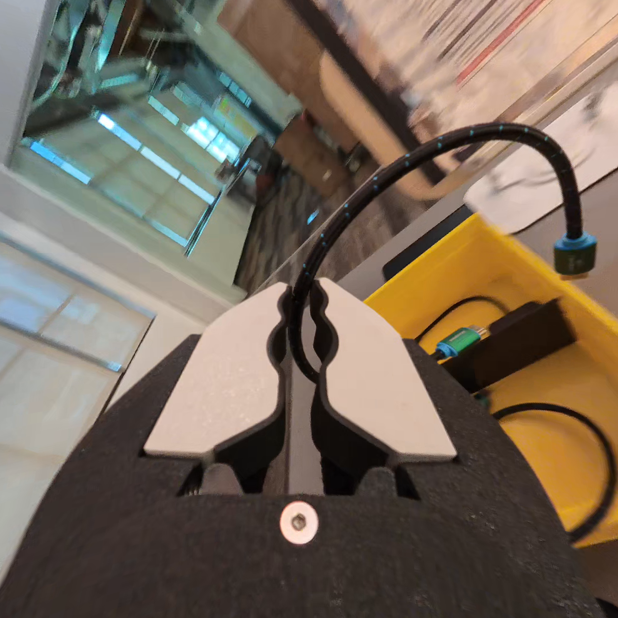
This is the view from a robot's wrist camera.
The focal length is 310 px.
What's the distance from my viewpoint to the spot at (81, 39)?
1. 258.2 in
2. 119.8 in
2. 119.8 in
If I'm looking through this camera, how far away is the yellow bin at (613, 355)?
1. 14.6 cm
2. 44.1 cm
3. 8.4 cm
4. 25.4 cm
4. 25.4 cm
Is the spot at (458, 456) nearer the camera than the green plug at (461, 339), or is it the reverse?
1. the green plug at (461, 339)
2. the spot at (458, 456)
2. the spot at (458, 456)
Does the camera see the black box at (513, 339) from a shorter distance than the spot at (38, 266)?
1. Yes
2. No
1. Yes
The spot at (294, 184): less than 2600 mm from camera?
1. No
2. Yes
1. No
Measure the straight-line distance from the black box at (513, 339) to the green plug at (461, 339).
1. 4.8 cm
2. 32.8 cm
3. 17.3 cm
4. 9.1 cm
1. 4.8 cm
